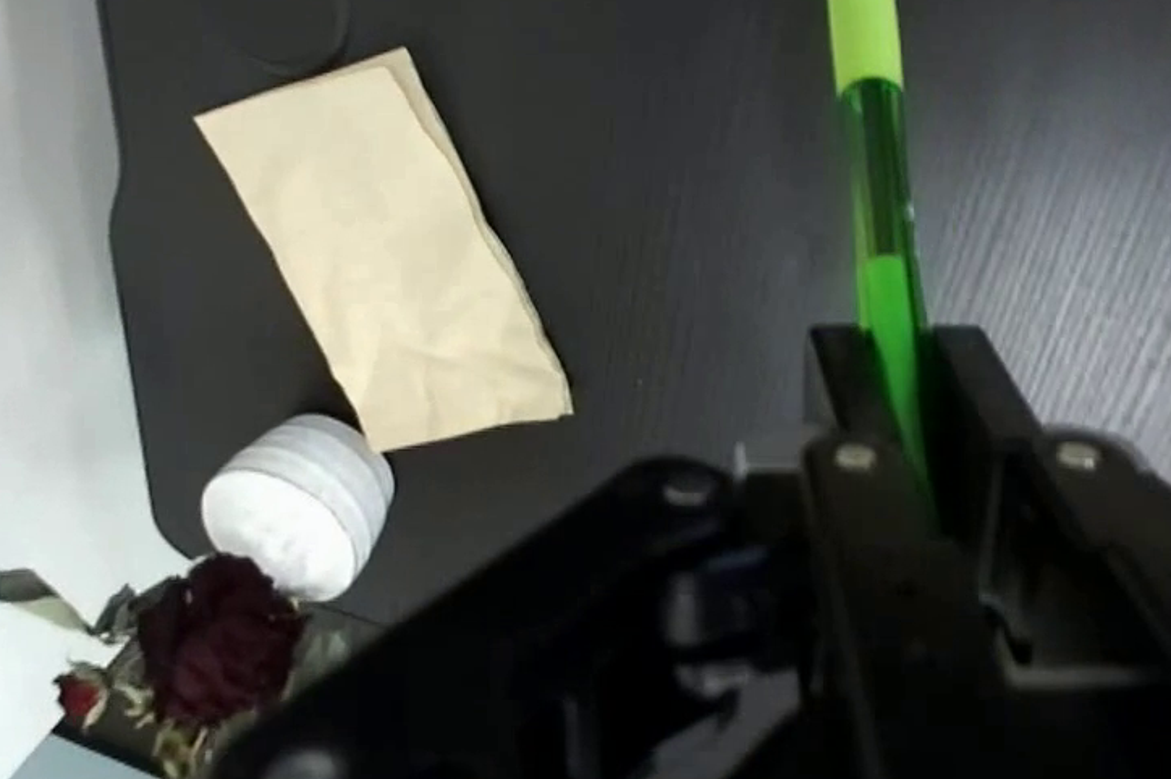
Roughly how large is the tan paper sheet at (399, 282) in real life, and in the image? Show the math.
True size ≈ 16.5 cm
Opposite edges: (299, 82), (474, 431)
Apparent size = √((474 - 299)² + (431 - 82)²) = 390 px
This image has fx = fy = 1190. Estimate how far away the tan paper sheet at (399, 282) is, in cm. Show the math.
Distance = focal length × true size / apparent size = 1190 × 16.5 / 390 = 50.3 cm
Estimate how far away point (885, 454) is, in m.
0.127
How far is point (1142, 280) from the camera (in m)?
0.396
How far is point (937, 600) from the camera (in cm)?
9.6
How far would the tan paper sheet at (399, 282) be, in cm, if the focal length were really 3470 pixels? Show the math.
Distance = focal length × true size / apparent size = 3470 × 16.5 / 390 = 146.8 cm
